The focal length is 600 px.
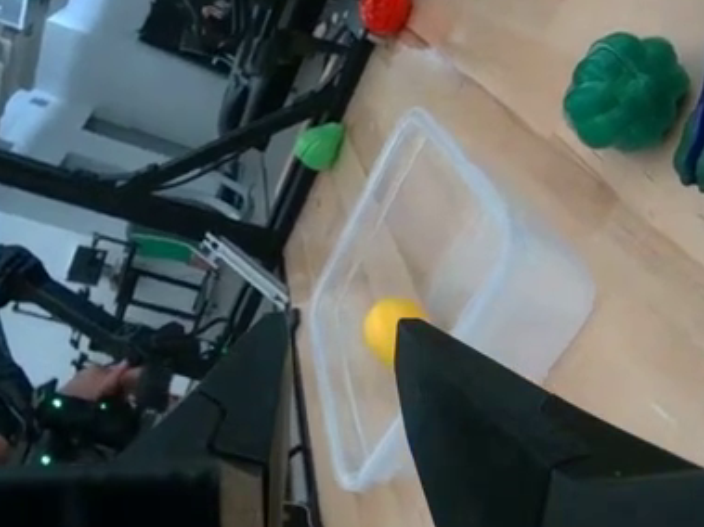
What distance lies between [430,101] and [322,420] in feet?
0.964

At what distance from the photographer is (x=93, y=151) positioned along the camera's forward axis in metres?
4.692

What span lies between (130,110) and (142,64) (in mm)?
389

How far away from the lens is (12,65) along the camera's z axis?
13.653ft

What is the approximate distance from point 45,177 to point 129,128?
4.481 meters

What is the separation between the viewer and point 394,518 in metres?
0.393

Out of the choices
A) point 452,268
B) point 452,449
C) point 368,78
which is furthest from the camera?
point 368,78

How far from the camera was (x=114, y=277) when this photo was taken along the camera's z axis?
470.9cm

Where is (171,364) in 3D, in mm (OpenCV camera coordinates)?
(-279, 156, 905)

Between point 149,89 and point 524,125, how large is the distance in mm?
4884

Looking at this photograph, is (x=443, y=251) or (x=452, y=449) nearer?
(x=452, y=449)

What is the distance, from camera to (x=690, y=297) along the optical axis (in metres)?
0.250

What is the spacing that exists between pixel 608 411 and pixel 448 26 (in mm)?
366

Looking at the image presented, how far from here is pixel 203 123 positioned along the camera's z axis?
4.957 m

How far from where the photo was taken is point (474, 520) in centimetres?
7.9

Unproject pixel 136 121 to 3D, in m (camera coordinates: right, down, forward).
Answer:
(-1.807, -1.189, 4.807)

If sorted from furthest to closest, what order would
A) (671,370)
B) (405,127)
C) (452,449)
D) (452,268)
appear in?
(452,268), (405,127), (671,370), (452,449)

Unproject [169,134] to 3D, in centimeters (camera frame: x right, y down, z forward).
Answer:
(-155.1, -109.6, 491.9)

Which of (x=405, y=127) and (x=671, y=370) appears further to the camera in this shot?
(x=405, y=127)

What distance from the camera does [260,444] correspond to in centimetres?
6.3

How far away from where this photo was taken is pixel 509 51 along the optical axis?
419 millimetres

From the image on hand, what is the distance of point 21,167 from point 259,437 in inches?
29.55
